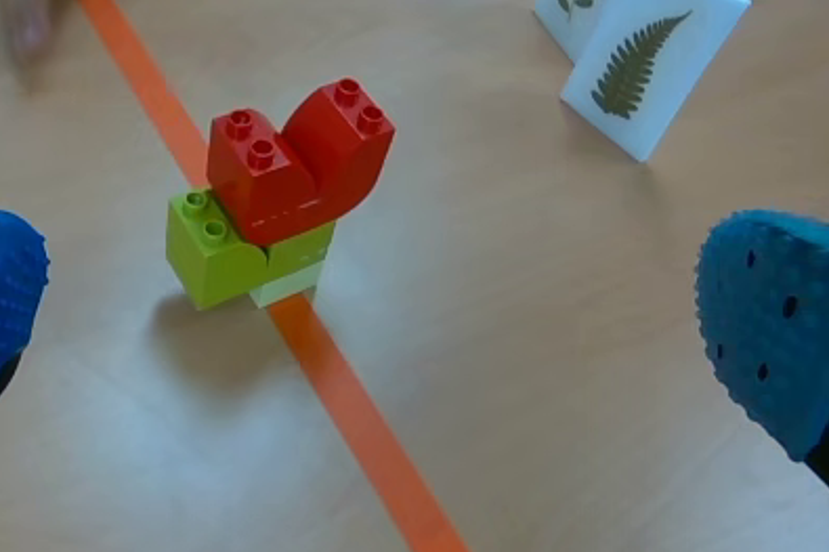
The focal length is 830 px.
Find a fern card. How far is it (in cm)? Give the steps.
Position in the image: (670, 15)
Endpoints: (601, 19), (696, 81)
Apparent size = √((696 − 601)² + (81 − 19)²) = 113 px
Actual size ≈ 6.1 cm
Depth = focal length × actual size / apparent size = 830 × 6.1 / 113 = 44.8 cm
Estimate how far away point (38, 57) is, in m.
0.438
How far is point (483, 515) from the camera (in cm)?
32.3
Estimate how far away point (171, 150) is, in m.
0.413
